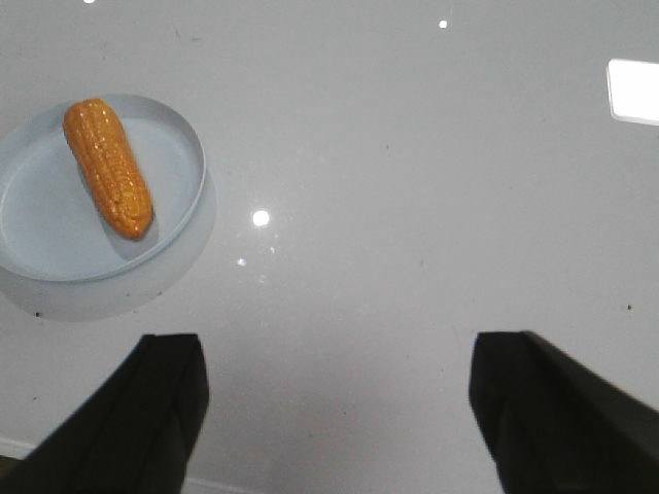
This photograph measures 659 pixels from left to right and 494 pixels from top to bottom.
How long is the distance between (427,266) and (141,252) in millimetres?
224

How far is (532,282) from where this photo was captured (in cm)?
38.2

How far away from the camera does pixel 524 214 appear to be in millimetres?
412

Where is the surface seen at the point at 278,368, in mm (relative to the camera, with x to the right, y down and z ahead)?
(-33, 93, 352)

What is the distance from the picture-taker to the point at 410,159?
44.3 centimetres

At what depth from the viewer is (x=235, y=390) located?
34.5 cm

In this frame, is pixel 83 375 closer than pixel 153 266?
Yes

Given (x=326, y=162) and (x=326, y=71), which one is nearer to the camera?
(x=326, y=162)

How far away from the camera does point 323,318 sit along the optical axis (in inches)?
14.56

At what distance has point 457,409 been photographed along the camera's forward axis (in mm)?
336

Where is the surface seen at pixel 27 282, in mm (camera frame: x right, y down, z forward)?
(-227, 36, 389)

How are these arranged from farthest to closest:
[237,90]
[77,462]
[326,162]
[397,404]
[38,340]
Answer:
[237,90], [326,162], [38,340], [397,404], [77,462]

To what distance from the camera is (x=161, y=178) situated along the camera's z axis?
1.434ft

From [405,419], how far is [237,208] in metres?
0.209

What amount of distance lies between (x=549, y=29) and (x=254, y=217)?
366 millimetres

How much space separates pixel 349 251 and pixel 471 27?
0.295 m

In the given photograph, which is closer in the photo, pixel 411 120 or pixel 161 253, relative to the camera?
pixel 161 253

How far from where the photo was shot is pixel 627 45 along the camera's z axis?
0.512 meters

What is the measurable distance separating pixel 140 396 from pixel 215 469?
0.264m

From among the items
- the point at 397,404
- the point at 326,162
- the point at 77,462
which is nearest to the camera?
the point at 77,462

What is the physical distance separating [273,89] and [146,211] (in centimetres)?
17.8

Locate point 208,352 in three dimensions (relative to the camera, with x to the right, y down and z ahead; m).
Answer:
(-0.083, 0.083, 0.358)

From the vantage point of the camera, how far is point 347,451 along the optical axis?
0.325 metres
